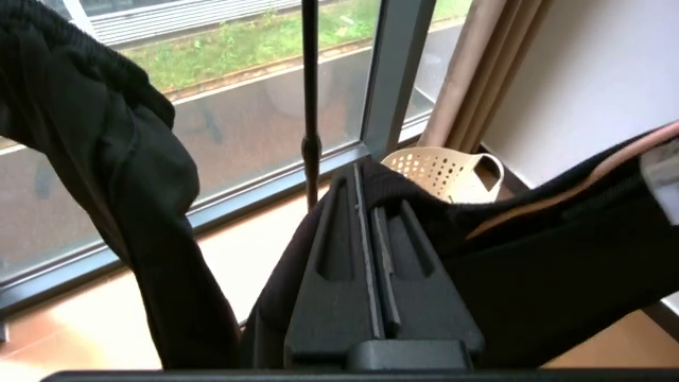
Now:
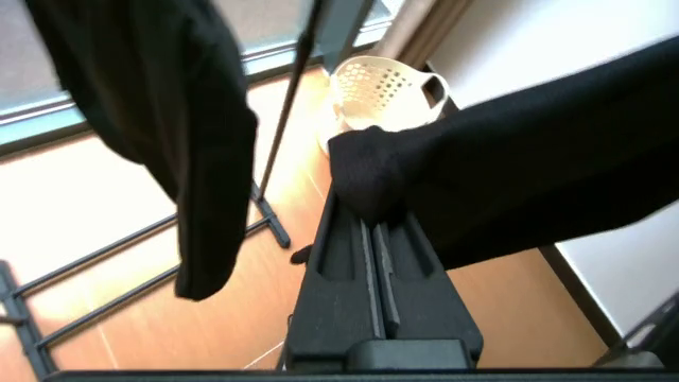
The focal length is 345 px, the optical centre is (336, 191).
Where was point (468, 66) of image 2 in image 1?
[524, 140]
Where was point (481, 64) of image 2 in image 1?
[537, 136]
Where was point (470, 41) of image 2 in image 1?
[520, 116]
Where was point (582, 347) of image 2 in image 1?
out of view
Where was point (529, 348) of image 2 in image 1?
out of view
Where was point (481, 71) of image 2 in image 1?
[539, 143]
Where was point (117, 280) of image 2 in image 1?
out of view
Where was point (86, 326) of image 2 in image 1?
out of view
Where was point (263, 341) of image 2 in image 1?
out of view
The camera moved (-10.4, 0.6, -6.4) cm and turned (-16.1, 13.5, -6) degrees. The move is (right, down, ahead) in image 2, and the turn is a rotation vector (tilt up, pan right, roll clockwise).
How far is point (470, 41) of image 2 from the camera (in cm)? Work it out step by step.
Match in image 1: (520, 116)
Lens distortion: small
With the camera's turn undone = (520, 116) rotated by (16.1, -13.5, 6) degrees = (449, 34)
Disparity in x = 449 - 470 = -21 px
Pixels from centre = 449 - 336 = 113 px
Depth = (focal length × move right - pixels from centre × move ahead) / disparity = (345 × (-10.4) - 113 × (-6.4)) / (-21) = (-3588 - (-723.2)) / (-21) = -2864.8 / (-21) = 136.4 cm
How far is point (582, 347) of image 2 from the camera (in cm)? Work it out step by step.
Match in image 1: out of view, so can't triangulate
Estimated depth ≈ 147.8 cm
